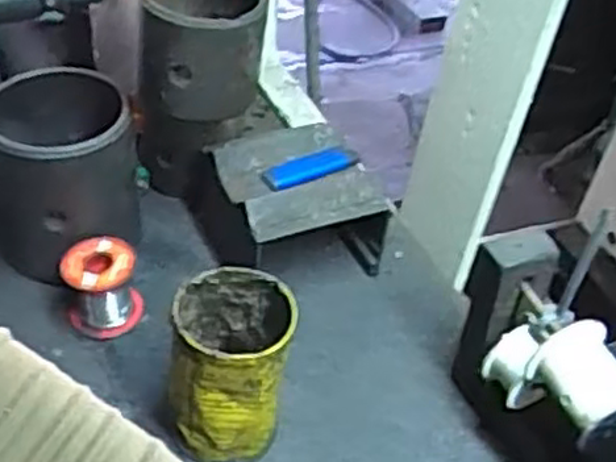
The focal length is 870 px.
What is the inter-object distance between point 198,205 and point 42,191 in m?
0.17

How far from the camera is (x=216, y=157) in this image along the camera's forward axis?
2.256 ft

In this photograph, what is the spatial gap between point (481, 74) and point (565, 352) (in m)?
0.40

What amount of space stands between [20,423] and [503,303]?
15.93 inches

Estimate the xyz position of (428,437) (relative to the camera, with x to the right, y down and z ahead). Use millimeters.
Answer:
(84, 144, 616)

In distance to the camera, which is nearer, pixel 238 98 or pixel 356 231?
pixel 238 98

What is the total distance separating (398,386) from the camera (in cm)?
65.0

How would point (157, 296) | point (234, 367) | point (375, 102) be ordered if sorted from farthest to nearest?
point (375, 102), point (157, 296), point (234, 367)

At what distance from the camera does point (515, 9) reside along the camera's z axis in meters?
0.80

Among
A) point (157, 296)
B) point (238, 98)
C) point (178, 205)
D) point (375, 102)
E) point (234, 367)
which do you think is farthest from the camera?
point (375, 102)

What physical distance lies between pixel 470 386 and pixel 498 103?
0.32 m

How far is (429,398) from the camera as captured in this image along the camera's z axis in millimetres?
645

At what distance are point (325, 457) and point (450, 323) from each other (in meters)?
0.16

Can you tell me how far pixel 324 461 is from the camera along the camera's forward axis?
597 millimetres

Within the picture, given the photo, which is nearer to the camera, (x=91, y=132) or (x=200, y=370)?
(x=200, y=370)

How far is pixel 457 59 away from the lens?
2.932 ft

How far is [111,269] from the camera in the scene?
0.63 metres

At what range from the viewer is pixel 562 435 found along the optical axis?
564 millimetres

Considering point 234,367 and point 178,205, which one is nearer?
point 234,367

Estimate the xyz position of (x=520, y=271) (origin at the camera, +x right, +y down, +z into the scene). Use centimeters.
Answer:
(13.5, 2.6, 56.3)

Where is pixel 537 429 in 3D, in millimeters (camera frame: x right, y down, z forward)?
(149, 129, 576)

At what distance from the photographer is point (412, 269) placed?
2.443 feet

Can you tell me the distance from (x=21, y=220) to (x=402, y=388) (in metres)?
0.31
